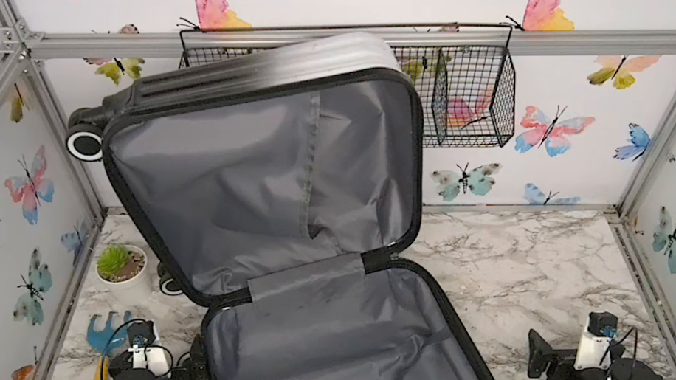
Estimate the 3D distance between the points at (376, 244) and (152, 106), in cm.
47.4
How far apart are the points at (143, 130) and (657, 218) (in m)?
1.032
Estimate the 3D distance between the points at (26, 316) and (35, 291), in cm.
6.0
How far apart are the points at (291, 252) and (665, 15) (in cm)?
75.5
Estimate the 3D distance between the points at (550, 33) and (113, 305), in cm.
93.6
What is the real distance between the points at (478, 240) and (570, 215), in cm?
22.6
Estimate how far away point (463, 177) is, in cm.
121.6
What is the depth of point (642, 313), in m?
1.066
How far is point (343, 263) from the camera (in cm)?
98.0
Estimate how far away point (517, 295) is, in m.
1.090
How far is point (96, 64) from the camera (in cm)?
100.2
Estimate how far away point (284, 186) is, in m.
0.782
